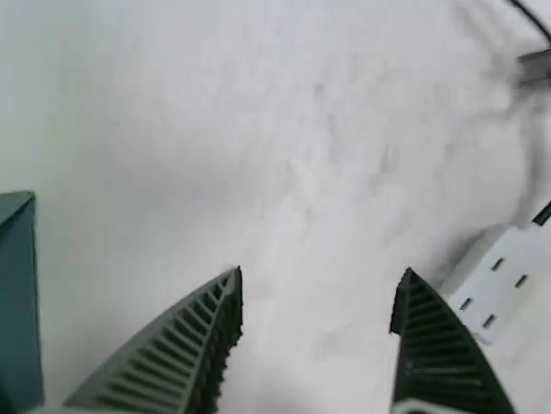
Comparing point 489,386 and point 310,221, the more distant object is point 310,221.
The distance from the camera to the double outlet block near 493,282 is 0.205 metres.
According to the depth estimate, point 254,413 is 0.216 metres from the camera.
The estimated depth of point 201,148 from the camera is 0.227 metres.
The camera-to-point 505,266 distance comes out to 0.205 metres.
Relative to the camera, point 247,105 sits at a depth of 0.225 metres.
